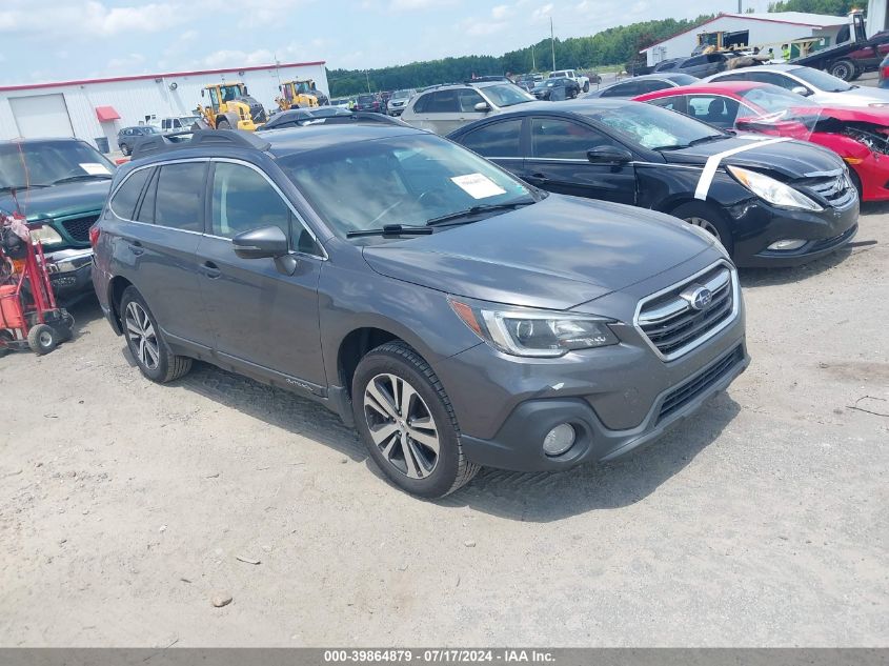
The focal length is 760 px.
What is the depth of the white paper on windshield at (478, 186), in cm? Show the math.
Opposite edges: (451, 178), (506, 191)
Real size ≈ 35.6 cm
Apparent size = √((506 − 451)² + (191 − 178)²) = 57 px
Depth = focal length × real size ÷ apparent size = 760 × 35.6 ÷ 57 = 474.7 cm
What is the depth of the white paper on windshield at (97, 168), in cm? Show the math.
Opposite edges: (80, 166), (110, 167)
Real size ≈ 38.2 cm
Apparent size = √((110 − 80)² + (167 − 166)²) = 30 px
Depth = focal length × real size ÷ apparent size = 760 × 38.2 ÷ 30 = 967.7 cm
